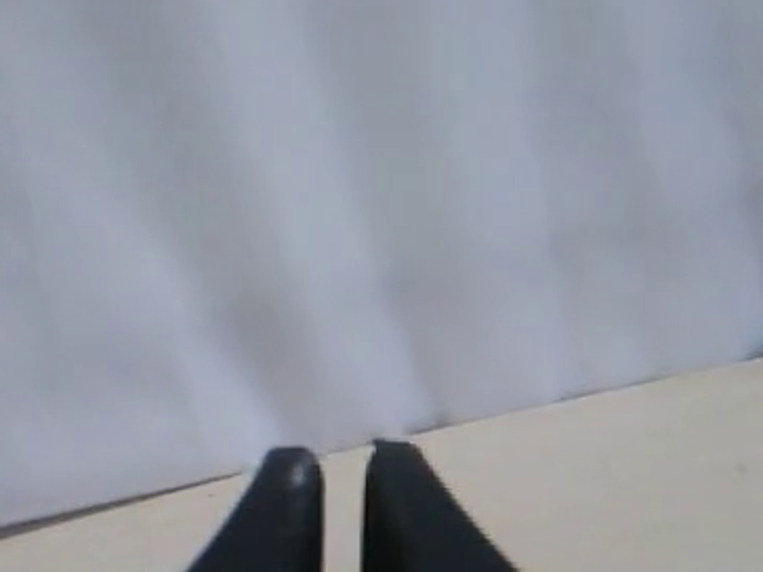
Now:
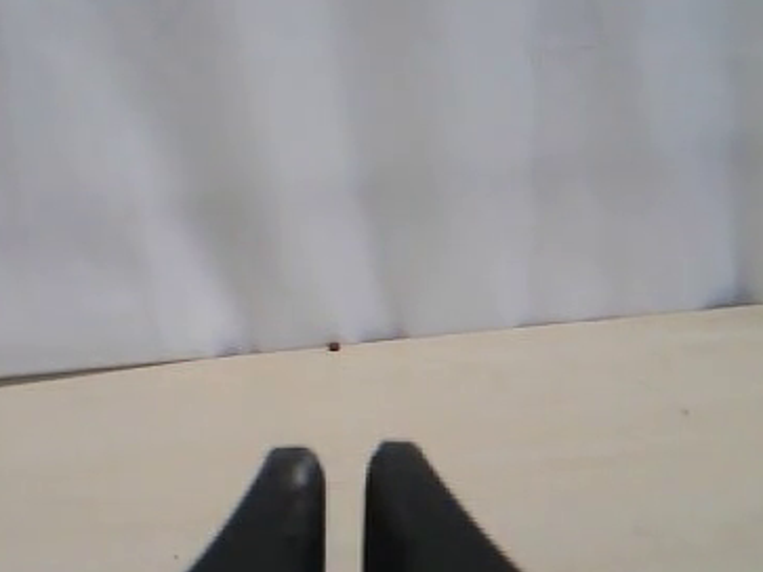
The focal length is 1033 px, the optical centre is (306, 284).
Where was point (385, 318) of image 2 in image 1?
[426, 409]
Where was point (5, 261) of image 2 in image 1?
[47, 399]
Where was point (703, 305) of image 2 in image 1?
[744, 357]
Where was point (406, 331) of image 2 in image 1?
[448, 419]
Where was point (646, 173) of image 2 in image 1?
[664, 234]
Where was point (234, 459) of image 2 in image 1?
hidden
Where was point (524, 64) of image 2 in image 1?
[527, 144]
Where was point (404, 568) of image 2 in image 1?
on the gripper
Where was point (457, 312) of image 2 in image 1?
[496, 394]
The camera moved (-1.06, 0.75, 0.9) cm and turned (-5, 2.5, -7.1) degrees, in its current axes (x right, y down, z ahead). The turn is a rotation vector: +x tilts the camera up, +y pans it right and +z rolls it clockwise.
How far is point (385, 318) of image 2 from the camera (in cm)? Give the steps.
Same point in image 1: (426, 409)
Lens distortion: small
With the camera's turn undone = (426, 409) rotated by (5, -2.5, 7.1) degrees = (369, 329)
Shift in x = 369 - 385 = -16 px
Pixels from centre = 369 - 306 = 63 px
Depth = (focal length · move right - pixels from centre · move ahead) / shift = (1033 · (-1.06) - 63 · 0.9) / (-16) = (-1094.98 - 56.7) / (-16) = -1151.68 / (-16) = 72.0 cm
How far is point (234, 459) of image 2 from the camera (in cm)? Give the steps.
Same point in image 1: hidden, so can't triangulate
Estimated depth ≈ 60.1 cm
